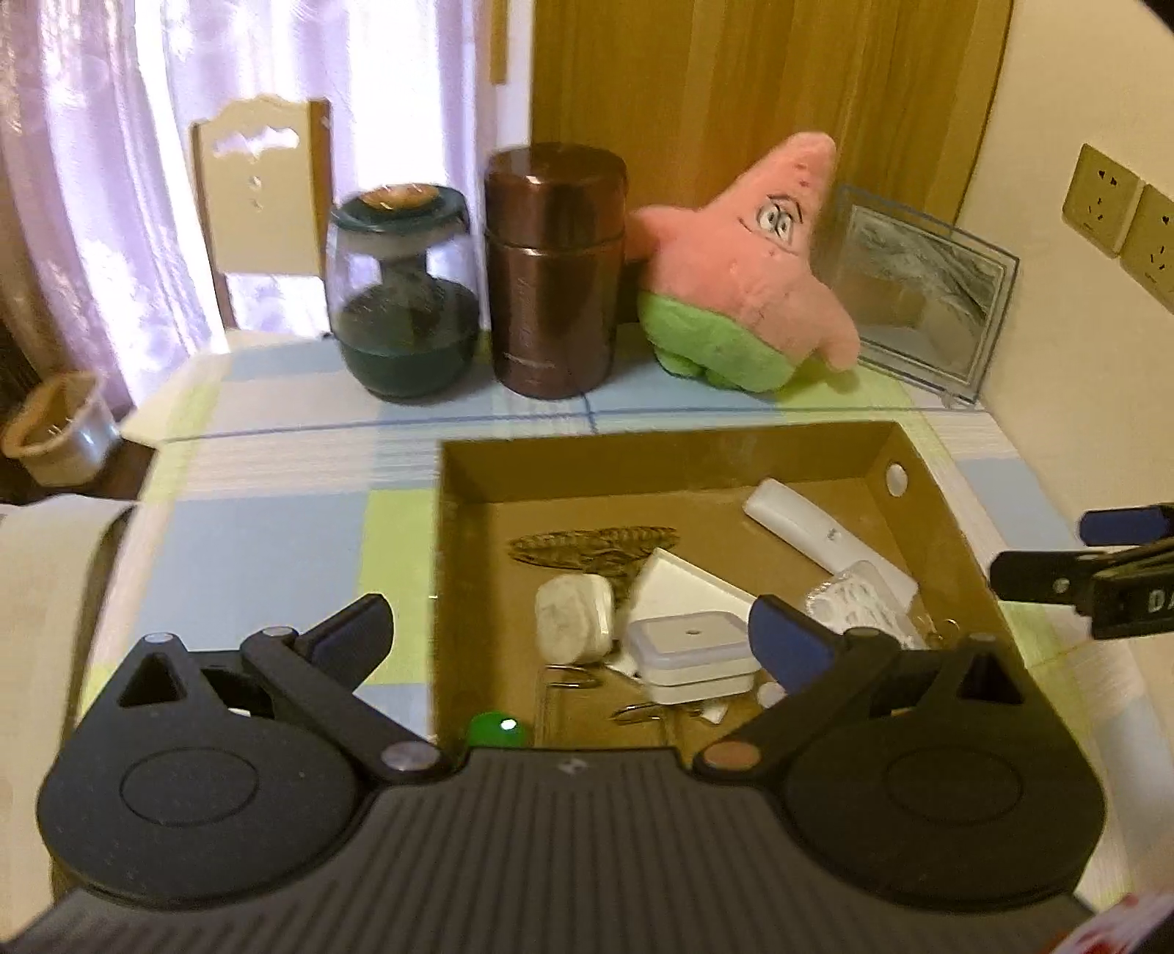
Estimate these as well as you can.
Operator: How far is the white square case at column 692, row 649 away from the brown canister at column 553, row 272?
Robot: approximately 27.4 cm
Operator: How far is the cream soap-like block at column 575, row 616 away from the shallow cardboard box at column 662, row 458?
Robot: approximately 13.3 cm
Operator: How far is the pink star plush at column 742, row 272 away from the white remote at column 822, row 539?
Robot: approximately 20.9 cm
Operator: How far is the chair at column 256, row 191 away from the patterned hair clip at column 587, row 547?
Robot: approximately 101.4 cm
Operator: Find the true width of the brown canister.
Robot: approximately 10.5 cm
